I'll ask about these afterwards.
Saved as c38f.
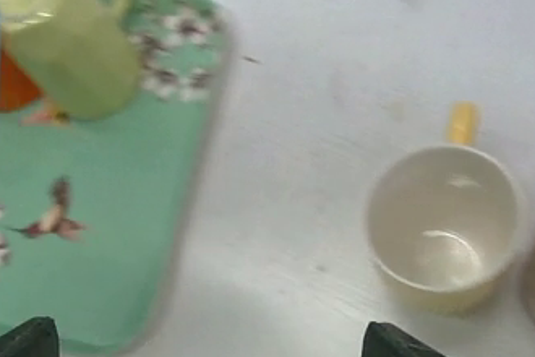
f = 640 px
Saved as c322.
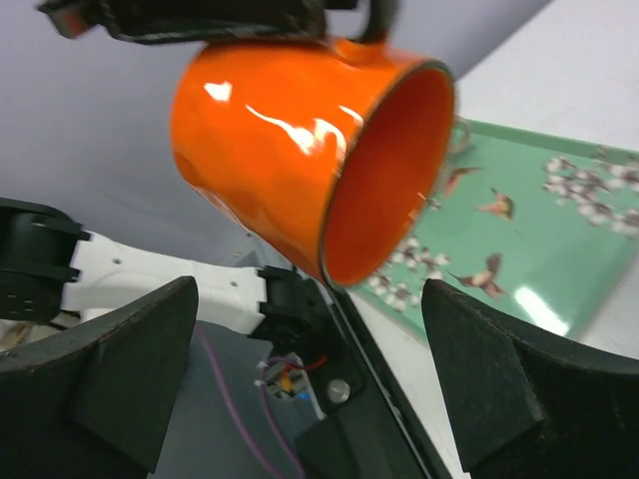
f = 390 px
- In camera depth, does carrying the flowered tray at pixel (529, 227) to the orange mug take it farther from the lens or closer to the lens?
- closer
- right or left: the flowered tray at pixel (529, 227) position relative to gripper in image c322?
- right
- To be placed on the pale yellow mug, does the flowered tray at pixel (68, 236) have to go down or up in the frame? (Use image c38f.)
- up
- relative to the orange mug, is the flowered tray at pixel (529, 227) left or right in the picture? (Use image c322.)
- right
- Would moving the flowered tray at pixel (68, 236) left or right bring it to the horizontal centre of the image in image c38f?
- right
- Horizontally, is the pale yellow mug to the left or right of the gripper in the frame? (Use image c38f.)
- left
